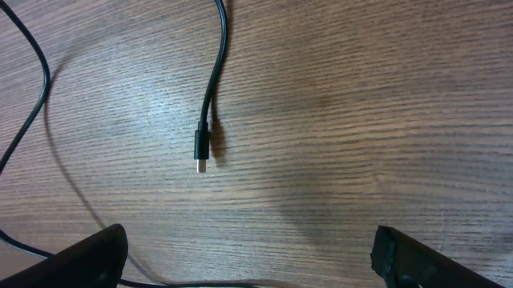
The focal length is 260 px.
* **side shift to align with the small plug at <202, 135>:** left 1 inch
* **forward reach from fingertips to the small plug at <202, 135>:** 2 inches
